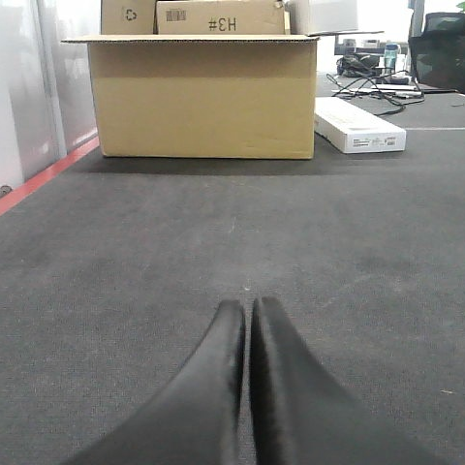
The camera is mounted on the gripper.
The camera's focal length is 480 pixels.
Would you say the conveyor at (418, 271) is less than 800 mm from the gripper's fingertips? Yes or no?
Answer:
yes
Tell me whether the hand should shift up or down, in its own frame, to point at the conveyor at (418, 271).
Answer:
down
